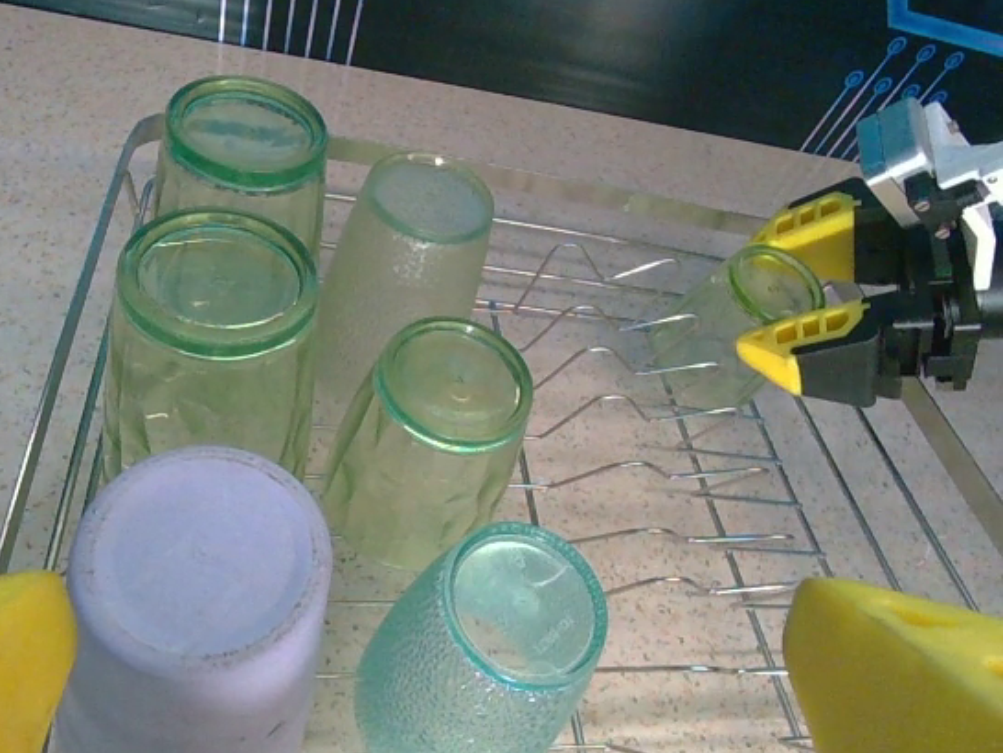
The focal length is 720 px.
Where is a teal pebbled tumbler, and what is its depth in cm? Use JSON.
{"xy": [489, 647], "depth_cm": 20.3}
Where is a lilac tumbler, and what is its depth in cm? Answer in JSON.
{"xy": [195, 610], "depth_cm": 15.9}
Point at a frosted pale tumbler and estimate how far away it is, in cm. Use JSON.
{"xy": [406, 261], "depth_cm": 29.8}
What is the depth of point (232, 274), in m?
0.219
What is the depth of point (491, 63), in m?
0.654
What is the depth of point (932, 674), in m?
0.067
